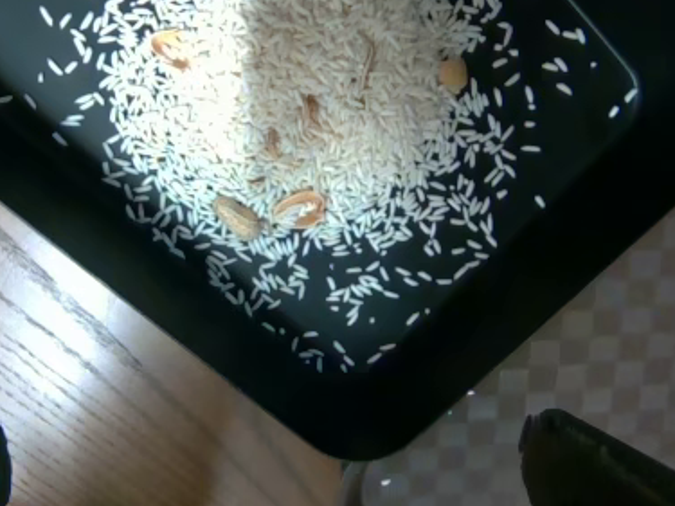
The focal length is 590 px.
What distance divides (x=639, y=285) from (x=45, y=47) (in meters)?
0.249

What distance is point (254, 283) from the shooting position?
9.13 inches

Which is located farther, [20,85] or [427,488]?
[427,488]

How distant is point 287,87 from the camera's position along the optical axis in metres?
0.207

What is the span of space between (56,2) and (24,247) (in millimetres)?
93

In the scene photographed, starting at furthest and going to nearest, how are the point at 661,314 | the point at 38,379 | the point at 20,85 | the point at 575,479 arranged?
the point at 661,314 > the point at 38,379 > the point at 20,85 > the point at 575,479

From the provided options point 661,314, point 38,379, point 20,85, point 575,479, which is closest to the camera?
point 575,479

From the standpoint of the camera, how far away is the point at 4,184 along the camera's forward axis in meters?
0.177

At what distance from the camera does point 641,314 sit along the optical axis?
0.262 metres

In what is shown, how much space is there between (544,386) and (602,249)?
76 millimetres

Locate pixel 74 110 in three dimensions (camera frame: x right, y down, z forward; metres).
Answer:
(-0.095, -0.052, 0.200)

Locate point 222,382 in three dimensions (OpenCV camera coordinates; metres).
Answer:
(-0.050, 0.056, 0.248)

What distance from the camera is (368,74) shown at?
0.210 m

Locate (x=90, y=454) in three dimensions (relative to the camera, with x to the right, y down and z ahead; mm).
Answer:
(-110, 90, 250)

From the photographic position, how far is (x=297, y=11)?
0.655 feet

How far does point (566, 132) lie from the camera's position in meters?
0.231

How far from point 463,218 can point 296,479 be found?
14.0cm

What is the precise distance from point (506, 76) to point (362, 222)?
0.074 meters

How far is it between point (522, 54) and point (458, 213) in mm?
62

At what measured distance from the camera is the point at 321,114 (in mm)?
212

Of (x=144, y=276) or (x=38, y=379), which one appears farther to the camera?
(x=38, y=379)

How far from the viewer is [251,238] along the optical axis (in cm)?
22.5

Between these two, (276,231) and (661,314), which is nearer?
(276,231)
